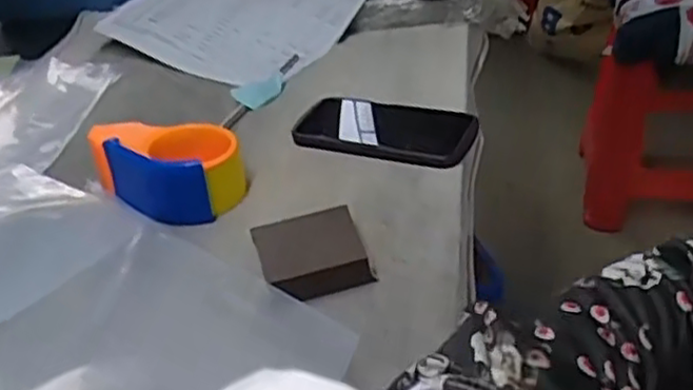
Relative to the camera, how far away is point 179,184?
0.595 meters

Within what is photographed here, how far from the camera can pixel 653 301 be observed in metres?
0.301

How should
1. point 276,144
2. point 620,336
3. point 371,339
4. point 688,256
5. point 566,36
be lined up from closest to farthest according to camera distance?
point 620,336 < point 688,256 < point 371,339 < point 276,144 < point 566,36

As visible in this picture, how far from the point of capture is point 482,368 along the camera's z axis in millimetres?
261

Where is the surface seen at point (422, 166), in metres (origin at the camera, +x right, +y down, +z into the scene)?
(0.066, -0.025, 0.636)

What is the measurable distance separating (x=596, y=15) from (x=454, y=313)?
1.757 meters

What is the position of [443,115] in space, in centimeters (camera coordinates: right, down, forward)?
(9.2, -7.5, 69.6)

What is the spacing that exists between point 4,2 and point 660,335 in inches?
38.96

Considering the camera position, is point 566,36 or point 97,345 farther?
point 566,36

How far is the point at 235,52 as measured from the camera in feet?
2.854

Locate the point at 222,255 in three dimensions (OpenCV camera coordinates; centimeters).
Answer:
(-9.3, 4.6, 55.5)

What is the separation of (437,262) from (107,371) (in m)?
0.239

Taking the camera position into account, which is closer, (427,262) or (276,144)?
(427,262)

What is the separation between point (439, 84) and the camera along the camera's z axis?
853mm

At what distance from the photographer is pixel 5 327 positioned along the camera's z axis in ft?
1.698

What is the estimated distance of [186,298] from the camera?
52.0 cm

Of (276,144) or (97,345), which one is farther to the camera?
(276,144)

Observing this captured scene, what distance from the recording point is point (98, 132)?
64.2 cm

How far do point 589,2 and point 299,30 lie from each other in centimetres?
139.5

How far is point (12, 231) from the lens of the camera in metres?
0.597

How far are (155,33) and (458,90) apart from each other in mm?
369

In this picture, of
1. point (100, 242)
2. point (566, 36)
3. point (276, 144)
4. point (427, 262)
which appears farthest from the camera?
point (566, 36)

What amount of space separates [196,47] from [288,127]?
228 millimetres
